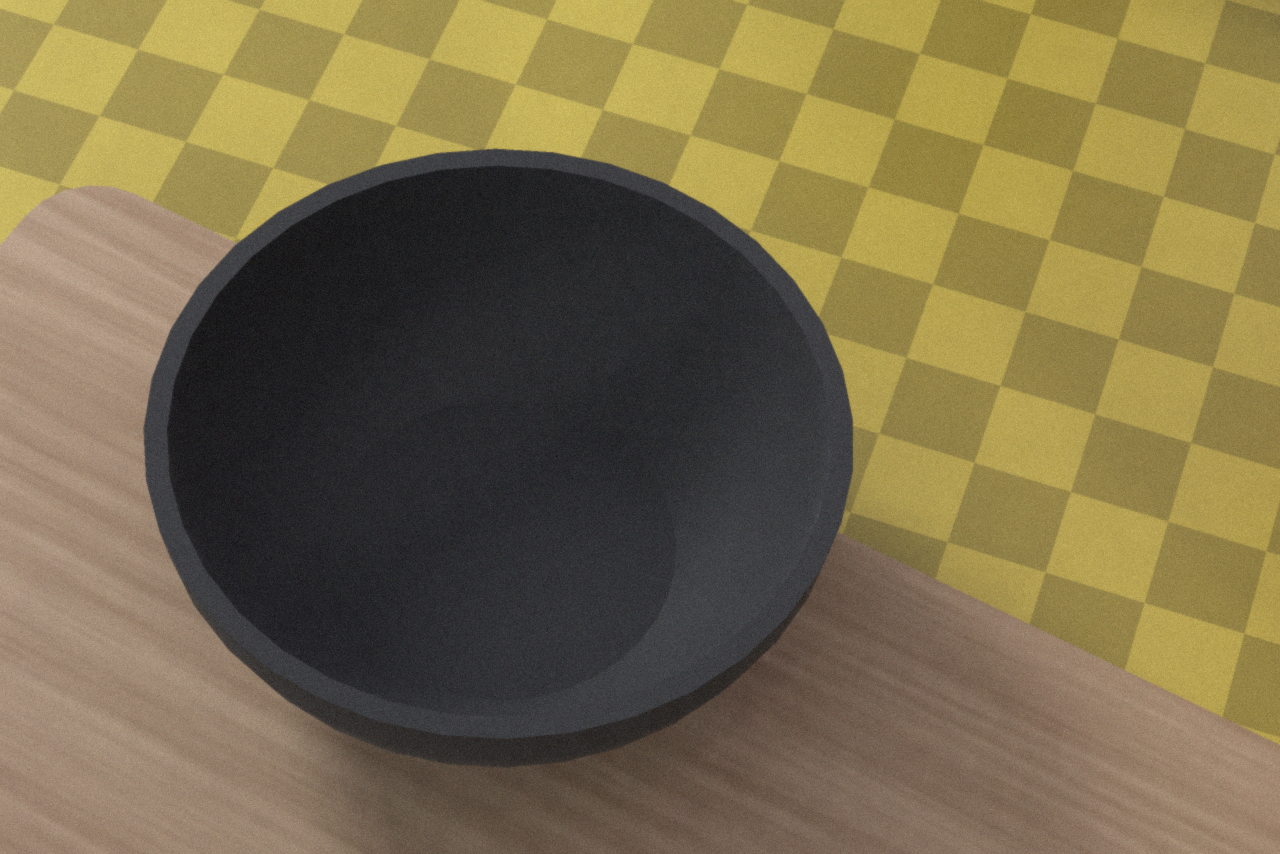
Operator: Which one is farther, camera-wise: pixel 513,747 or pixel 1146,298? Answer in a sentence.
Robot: Of pixel 513,747 and pixel 1146,298, the one farther from the camera is pixel 1146,298.
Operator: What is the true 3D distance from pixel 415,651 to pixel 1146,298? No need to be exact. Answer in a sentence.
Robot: The vector from pixel 415,651 to pixel 1146,298 has a length of 5 in.
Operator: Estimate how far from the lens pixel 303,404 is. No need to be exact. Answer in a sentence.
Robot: From the lens, pixel 303,404 is about 17 in away.
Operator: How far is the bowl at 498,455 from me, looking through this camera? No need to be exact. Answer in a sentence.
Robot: The range from the camera to the bowl at 498,455 is 17 in.
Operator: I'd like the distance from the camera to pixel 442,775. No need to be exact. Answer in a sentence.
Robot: Relative to the camera, pixel 442,775 sits at a depth of 16 in.
